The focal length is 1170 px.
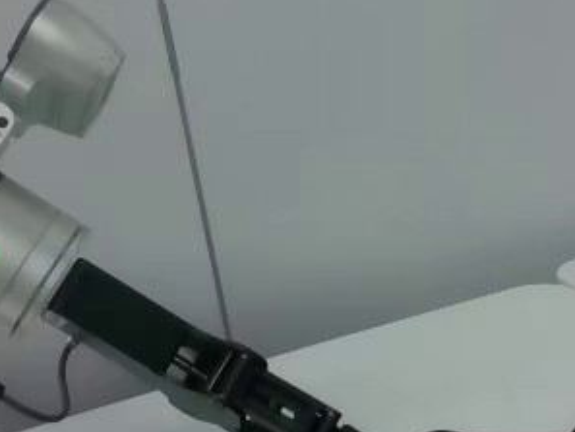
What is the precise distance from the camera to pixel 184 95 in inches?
30.00

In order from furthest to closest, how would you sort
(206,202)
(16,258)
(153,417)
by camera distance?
(206,202), (153,417), (16,258)

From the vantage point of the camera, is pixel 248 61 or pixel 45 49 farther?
pixel 248 61

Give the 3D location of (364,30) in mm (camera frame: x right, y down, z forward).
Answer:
(52, -124, 778)

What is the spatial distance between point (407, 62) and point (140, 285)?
9.23 inches

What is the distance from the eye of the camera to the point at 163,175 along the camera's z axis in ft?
2.534

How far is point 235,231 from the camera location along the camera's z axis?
79.4 cm

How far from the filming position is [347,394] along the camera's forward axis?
0.662m

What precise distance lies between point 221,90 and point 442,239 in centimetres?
19.4

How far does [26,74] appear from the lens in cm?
48.1

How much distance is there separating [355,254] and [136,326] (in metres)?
0.355

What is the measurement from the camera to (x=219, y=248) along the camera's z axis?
2.608 feet

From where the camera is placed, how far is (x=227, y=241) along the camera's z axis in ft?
2.607

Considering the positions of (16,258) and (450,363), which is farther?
(450,363)

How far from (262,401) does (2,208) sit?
0.134 m

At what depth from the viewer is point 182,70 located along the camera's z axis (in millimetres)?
757

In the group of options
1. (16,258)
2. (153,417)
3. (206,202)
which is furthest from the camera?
(206,202)

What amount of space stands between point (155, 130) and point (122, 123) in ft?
0.072

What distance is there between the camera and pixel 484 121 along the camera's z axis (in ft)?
2.678

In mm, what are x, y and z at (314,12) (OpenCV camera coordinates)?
(18, -133, 767)

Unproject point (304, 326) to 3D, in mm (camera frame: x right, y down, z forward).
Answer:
(12, 78, 824)

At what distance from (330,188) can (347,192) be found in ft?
0.042

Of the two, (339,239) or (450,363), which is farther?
(339,239)
